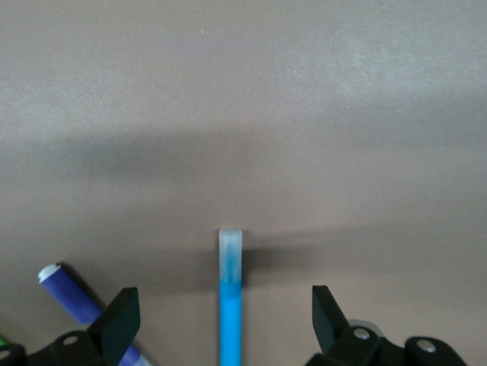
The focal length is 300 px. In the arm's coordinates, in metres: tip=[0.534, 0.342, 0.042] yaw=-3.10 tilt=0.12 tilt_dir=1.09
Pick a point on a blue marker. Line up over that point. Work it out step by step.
Blue marker: at (230, 238)
Going straight down, the gripper lands at: (231, 265)
Gap right in the image ≈ 0.001 m
Gap up in the image ≈ 0.018 m
Image right, in the arm's axes = (cos(yaw), sin(yaw)) = (cos(-3.10), sin(-3.10)) = (-0.999, -0.042)
Image up, in the arm's axes = (-sin(yaw), cos(yaw)) = (0.042, -0.999)
Move = gap right × image right + gap up × image up = 0.001 × (-0.999, -0.042) + 0.018 × (0.042, -0.999) = (0.000, -0.018) m
Goal = tip + move = (0.534, 0.342) + (0.000, -0.018) = (0.534, 0.324) m
Distance to move = √(0.000² + (-0.018)²) = 0.018 m
Lined up before the move (within 0.02 m)? 0.018 < 0.02, so yes
